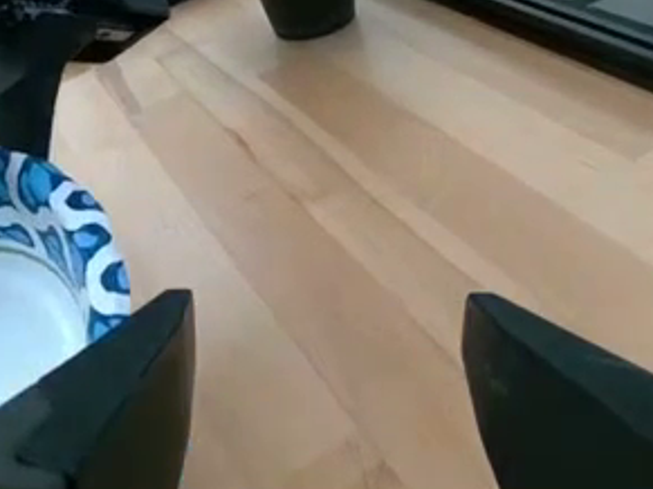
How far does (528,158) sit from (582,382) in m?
0.32

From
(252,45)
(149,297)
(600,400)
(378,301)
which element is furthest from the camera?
(252,45)

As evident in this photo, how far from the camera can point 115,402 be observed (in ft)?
0.23

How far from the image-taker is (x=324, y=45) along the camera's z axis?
0.53m

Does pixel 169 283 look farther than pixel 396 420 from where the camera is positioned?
Yes

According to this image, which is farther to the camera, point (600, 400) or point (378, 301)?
point (378, 301)

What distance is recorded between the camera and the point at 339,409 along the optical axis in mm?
287

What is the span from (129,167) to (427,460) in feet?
0.93

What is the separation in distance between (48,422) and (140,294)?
306 mm

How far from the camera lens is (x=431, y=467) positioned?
261 millimetres

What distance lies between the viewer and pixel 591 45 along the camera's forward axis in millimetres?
433

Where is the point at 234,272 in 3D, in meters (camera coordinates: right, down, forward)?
(-0.047, 0.014, 0.361)

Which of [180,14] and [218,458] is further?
[180,14]

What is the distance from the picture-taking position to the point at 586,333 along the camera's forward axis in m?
0.29

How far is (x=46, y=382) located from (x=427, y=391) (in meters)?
0.23

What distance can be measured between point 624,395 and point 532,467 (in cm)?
1.8

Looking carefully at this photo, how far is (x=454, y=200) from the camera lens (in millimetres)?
369

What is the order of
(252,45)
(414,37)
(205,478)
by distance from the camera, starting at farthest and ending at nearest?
(252,45) > (414,37) > (205,478)

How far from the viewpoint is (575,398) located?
0.259 ft

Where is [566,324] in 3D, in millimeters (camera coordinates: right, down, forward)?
(95, 31, 298)

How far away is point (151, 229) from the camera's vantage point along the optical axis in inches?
15.86

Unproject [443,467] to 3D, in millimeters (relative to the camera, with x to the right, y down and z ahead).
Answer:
(40, 78, 260)

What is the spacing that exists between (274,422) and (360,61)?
294 millimetres
